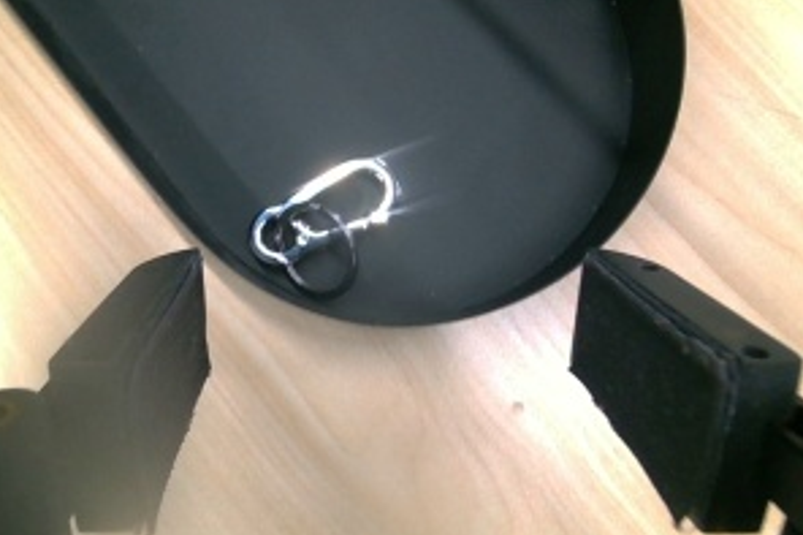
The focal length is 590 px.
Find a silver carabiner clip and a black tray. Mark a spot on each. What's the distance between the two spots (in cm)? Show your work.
Silver carabiner clip: pixel (280, 215), depth ≈ 18.6 cm
Black tray: pixel (272, 52), depth ≈ 19.2 cm
Gap in the image plane ≈ 5.3 cm
Depth gap = 19.2 - 18.6 = 0.6 cm
Total distance = sqrt(gap in the image plane^2 + depth gap^2) = sqrt(5.3^2 + 0.6^2) = 5.3 cm
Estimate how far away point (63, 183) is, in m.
0.191
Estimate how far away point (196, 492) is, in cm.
17.8
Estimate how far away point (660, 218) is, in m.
0.184
